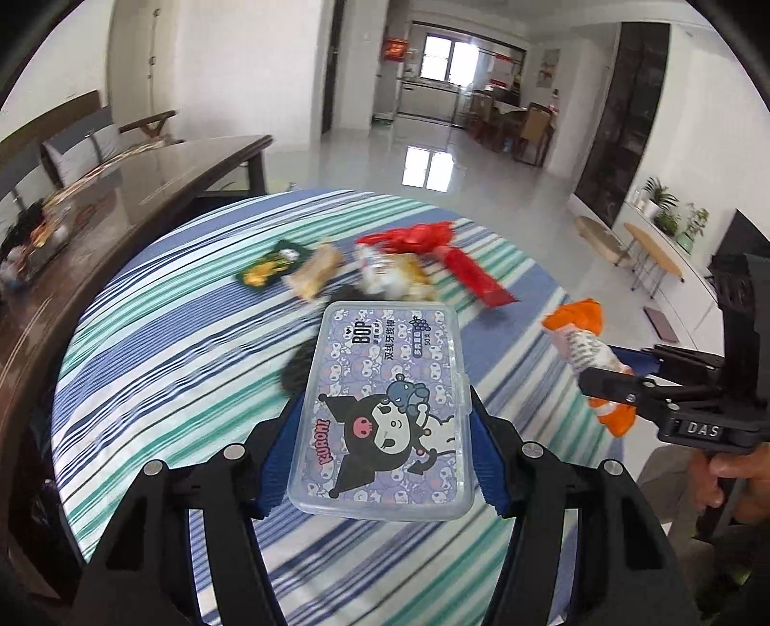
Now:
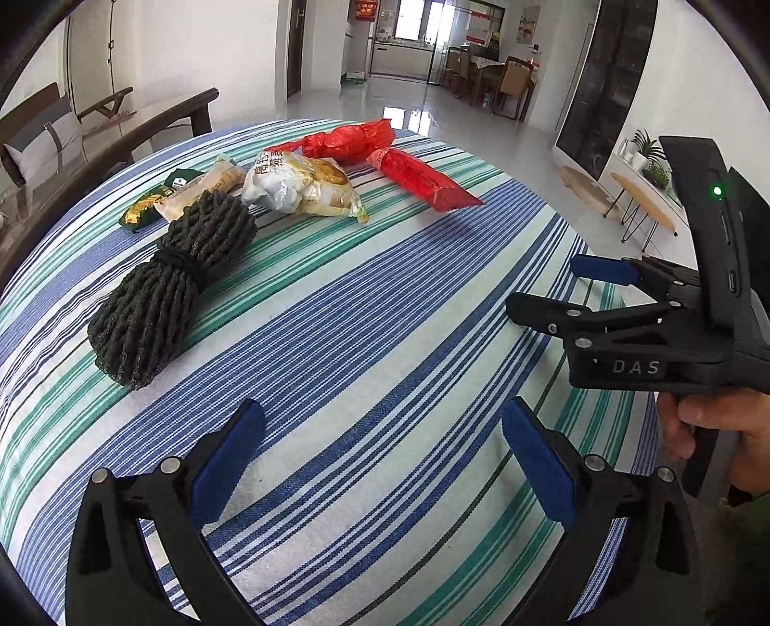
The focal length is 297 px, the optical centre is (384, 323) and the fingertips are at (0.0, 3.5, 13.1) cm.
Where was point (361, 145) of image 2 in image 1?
[432, 242]
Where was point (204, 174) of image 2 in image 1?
[315, 253]
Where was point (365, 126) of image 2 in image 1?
[435, 227]
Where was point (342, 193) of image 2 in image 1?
[429, 292]
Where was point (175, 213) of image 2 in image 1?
[305, 288]
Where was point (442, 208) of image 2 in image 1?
[494, 305]
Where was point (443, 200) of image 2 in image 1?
[495, 299]
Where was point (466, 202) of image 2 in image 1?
[509, 301]
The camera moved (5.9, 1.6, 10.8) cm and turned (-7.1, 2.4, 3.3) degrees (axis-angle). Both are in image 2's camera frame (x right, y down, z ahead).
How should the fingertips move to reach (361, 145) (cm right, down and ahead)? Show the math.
In image 1: (432, 242)
Lens distortion: too large to triangulate
Depth by eye ~ 23.5 cm
Right of the camera ~ -2.0 cm
Down from the camera ~ -16.2 cm
Offset = (right, down, depth) - fingertips = (-2.0, -16.2, 23.5) - (0.0, 3.5, 13.1) = (-2.0, -19.7, 10.4) cm
Between the fingers? no
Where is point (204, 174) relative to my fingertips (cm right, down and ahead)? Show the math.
In image 1: (315, 253)
Lens distortion: too large to triangulate
Depth by eye ~ 19.3 cm
Right of the camera ~ -15.2 cm
Down from the camera ~ -12.6 cm
Offset = (right, down, depth) - fingertips = (-15.2, -12.6, 19.3) - (0.0, 3.5, 13.1) = (-15.2, -16.1, 6.2) cm
Between the fingers? no
